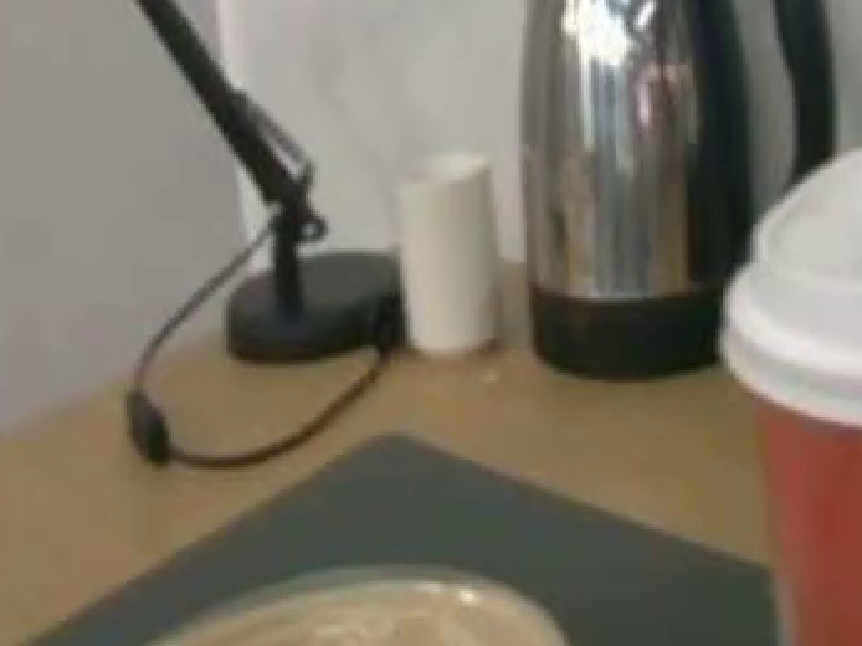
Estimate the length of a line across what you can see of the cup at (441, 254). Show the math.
True span ~ 6.8 cm
Opposite edges: (398, 257), (495, 251)
Span in pixels = sqrt((495 - 398)**2 + (257 - 251)**2) = 97 px
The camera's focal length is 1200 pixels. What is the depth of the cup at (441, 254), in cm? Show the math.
Depth = focal length * true span / span in pixels = 1200 * 6.8 / 97 = 84.1 cm
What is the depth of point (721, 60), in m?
0.756
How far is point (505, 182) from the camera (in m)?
1.049
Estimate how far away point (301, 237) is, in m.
0.946
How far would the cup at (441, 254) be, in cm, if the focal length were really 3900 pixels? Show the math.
Depth = focal length * true span / span in pixels = 3900 * 6.8 / 97 = 273.4 cm
